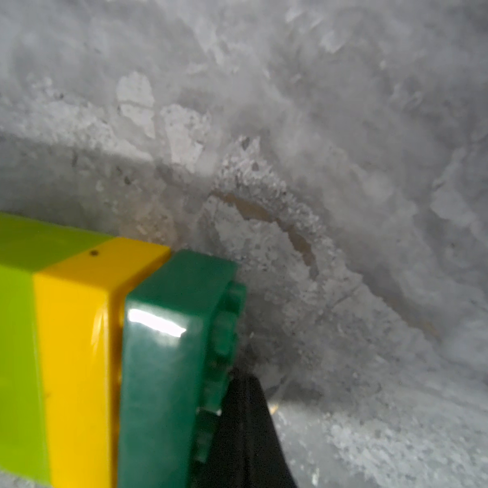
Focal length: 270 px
What three-part shift, in the hand's frame, reaches the yellow brick? (in m) No need to be exact.
Left: 0.04 meters, up: 0.05 meters and back: 0.01 meters.
